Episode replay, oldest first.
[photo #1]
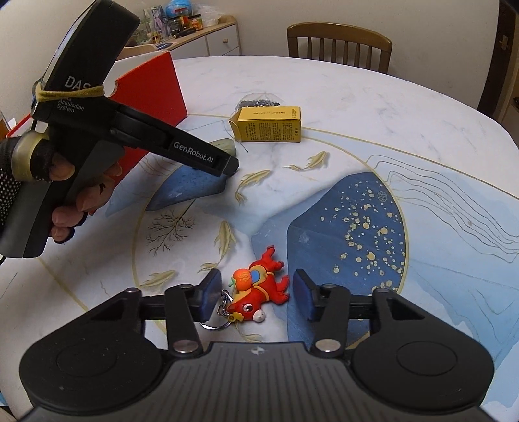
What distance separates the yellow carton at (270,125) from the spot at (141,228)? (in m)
Just about 0.174 m.
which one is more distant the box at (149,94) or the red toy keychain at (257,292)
That would be the box.
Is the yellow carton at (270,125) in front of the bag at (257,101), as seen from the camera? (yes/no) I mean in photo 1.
Yes
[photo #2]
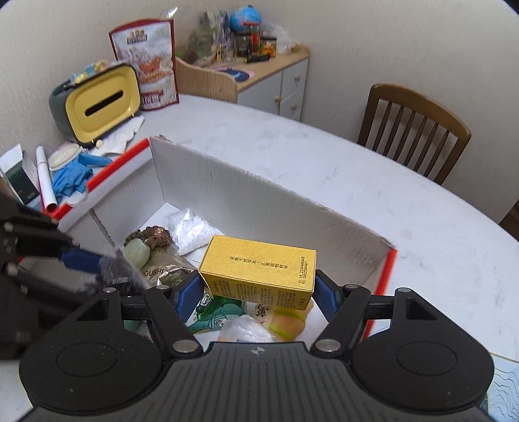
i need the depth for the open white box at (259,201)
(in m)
I'd say 0.223 m.
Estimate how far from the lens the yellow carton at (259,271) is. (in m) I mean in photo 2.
Estimated at 0.113 m.
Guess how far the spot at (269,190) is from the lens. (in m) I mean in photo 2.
Around 0.208 m.
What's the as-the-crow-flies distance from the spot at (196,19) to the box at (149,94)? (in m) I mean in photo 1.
Estimated: 0.926 m.
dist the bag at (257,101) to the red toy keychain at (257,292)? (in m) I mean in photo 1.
Best guess: 0.244 m.
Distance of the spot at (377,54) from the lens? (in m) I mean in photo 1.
About 0.767 m.
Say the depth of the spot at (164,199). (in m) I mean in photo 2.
0.321 m from the camera.
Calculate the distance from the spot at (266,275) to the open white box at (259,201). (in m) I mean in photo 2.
Around 0.118 m, point to point.
